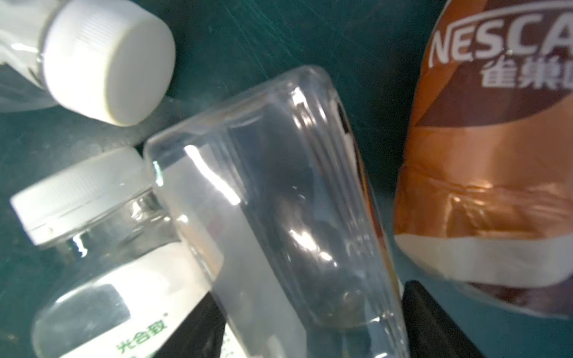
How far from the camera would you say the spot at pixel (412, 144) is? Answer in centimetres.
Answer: 8.6 centimetres.
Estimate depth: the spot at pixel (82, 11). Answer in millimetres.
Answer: 73 millimetres.
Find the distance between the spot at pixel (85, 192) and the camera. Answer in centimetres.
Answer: 9.5 centimetres.
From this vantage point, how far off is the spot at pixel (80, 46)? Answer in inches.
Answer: 2.9 inches.
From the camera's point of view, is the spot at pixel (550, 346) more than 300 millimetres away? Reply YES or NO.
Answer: NO.
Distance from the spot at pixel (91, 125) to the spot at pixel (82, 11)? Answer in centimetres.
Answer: 6.4 centimetres.
